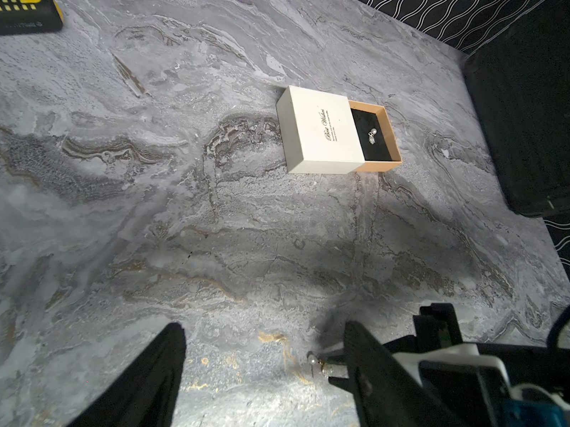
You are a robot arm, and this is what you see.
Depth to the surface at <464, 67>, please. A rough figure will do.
The surface at <464, 67> sits about 638 millimeters away.
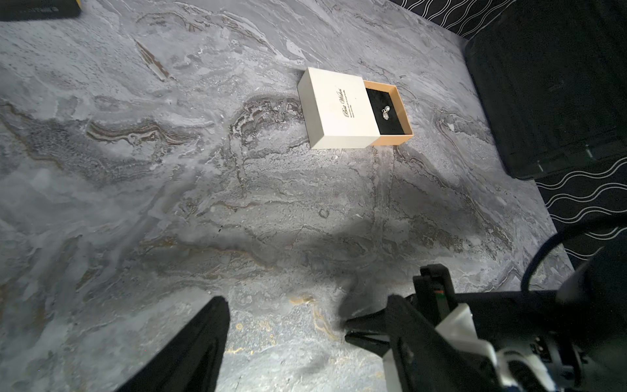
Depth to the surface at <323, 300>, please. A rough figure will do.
The surface at <323, 300> sits about 234 millimeters away.
